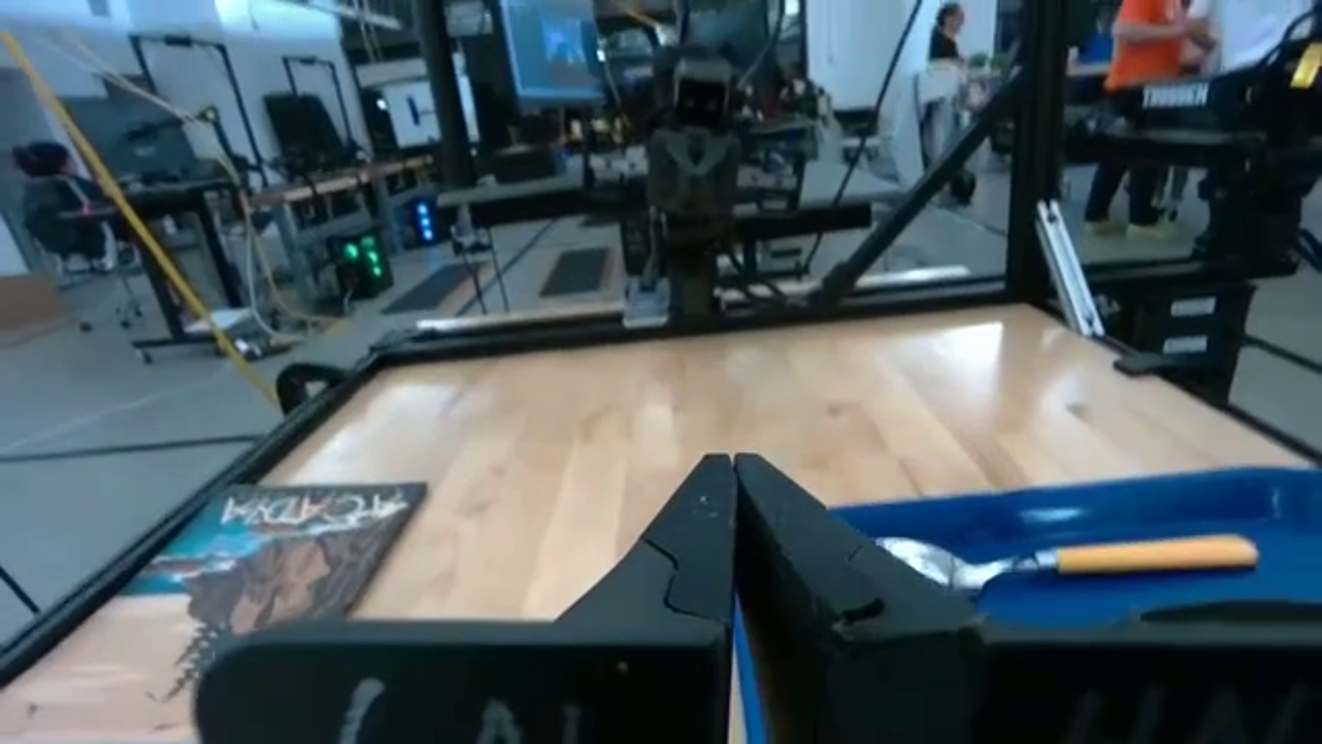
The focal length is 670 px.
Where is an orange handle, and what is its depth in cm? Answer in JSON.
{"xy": [1219, 550], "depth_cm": 33.2}
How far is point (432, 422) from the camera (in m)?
0.615
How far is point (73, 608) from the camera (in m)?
0.384
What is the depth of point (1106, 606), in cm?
31.7
